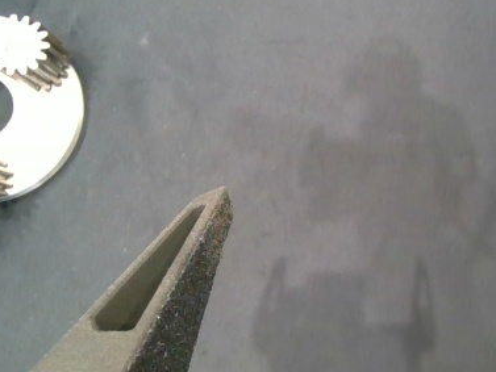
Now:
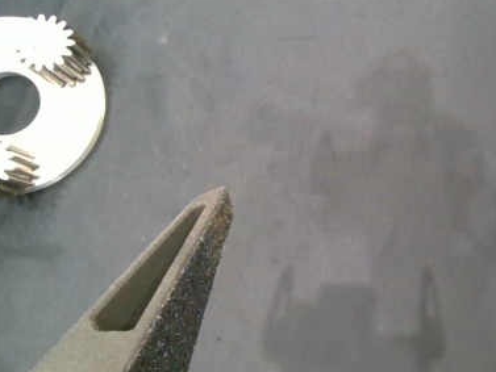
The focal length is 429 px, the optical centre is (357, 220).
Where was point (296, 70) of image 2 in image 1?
[283, 75]
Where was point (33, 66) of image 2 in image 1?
[5, 69]
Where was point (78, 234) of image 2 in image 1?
[56, 246]
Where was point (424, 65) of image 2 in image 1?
[415, 70]
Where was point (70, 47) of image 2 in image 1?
[45, 51]
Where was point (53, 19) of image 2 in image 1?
[26, 19]
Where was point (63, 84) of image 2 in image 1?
[38, 88]
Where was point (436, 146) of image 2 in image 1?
[427, 155]
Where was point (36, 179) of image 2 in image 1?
[9, 188]
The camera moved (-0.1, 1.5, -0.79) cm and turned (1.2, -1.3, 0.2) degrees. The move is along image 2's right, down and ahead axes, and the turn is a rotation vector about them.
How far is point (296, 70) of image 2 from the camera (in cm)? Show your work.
Same point in image 1: (283, 75)
Lens distortion: small
Corrected for the turn = (283, 75) rotated by (-1.2, 1.3, -0.2) degrees = (293, 86)
Disparity in y = 86 − 70 = 16 px
Pixels from centre = 86 − 220 = -134 px
Depth = (focal length × move down − pixels from centre × move ahead) / disparity = (429 × 1.5 − (-134) × (-0.79)) / 16 = (643.5 − 105.86) / 16 = 537.64 / 16 = 33.6 cm
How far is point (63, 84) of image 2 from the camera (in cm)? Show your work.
Same point in image 1: (38, 88)
Lens distortion: small
Corrected for the turn = (38, 88) rotated by (-1.2, 1.3, -0.2) degrees = (54, 101)
Disparity in y = 101 − 84 = 17 px
Pixels from centre = 101 − 220 = -119 px
Depth = (focal length × move down − pixels from centre × move ahead) / disparity = (429 × 1.5 − (-119) × (-0.79)) / 17 = (643.5 − 94.01) / 17 = 549.49 / 17 = 32.3 cm
